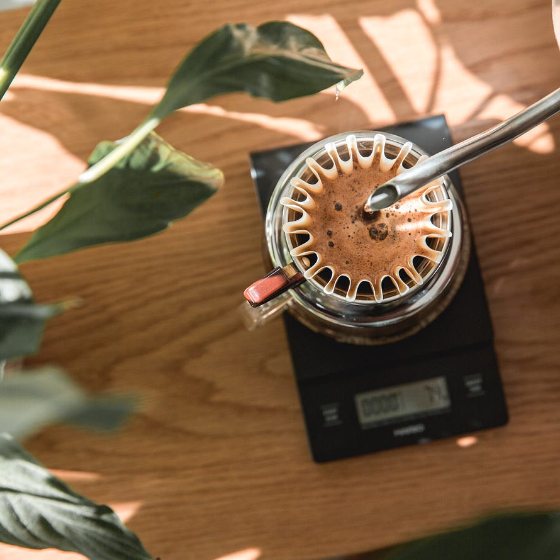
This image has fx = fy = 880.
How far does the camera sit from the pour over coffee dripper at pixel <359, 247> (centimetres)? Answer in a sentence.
Along the camera's viewing axis, the pour over coffee dripper at pixel <359, 247> is 47.6 centimetres out.

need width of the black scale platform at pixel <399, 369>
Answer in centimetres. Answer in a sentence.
The real width of the black scale platform at pixel <399, 369> is roughly 11.7 centimetres.

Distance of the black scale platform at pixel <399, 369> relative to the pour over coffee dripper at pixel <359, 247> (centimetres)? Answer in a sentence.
A string stretched from the pour over coffee dripper at pixel <359, 247> to the black scale platform at pixel <399, 369> would measure 8.9 centimetres.

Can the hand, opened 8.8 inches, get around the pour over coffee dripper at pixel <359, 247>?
Yes.

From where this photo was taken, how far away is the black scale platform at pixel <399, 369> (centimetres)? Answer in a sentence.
The black scale platform at pixel <399, 369> lies at roughly 52.5 centimetres from the camera.

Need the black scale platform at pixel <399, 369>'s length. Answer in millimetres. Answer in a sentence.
Lengthwise, the black scale platform at pixel <399, 369> comes in at around 185 millimetres.

